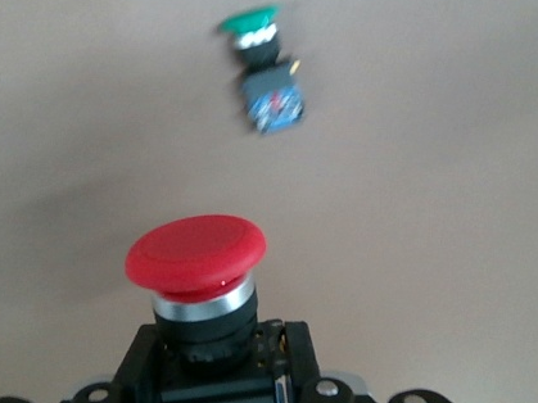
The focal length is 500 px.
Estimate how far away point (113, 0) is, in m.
0.32
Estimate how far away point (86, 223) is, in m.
0.36
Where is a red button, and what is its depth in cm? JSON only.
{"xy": [194, 258], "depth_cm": 14.6}
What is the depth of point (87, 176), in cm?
35.5
